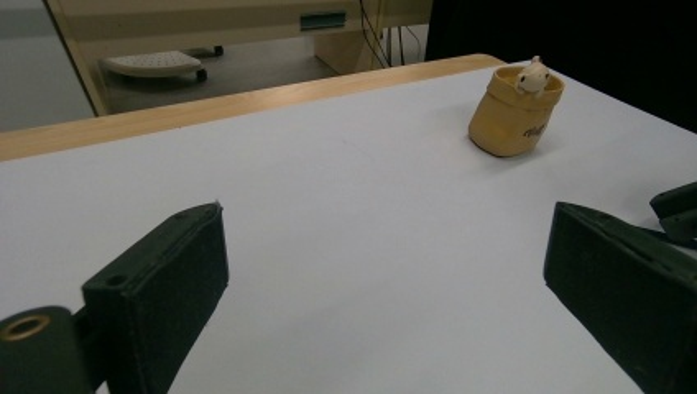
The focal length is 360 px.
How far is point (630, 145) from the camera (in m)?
0.44
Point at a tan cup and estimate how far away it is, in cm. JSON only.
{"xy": [508, 120], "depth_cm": 36.7}
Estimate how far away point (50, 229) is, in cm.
27.0
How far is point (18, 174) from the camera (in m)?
0.31
